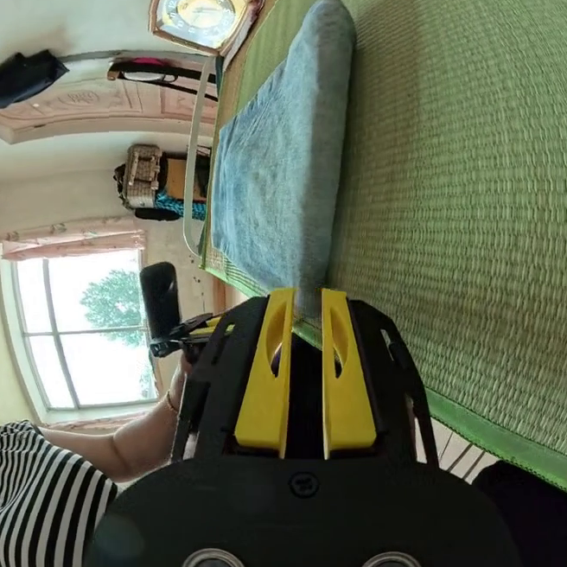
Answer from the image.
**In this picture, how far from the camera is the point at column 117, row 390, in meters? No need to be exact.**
Approximately 2.43 m.

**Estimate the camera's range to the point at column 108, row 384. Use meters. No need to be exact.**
Estimated at 2.37 m.

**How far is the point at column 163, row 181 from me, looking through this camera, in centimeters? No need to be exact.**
Close to 161 cm.

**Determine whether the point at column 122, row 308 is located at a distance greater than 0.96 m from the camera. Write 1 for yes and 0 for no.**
1

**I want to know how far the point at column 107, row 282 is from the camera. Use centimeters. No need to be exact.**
Looks like 215 cm.

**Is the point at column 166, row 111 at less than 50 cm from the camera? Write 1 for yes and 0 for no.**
0

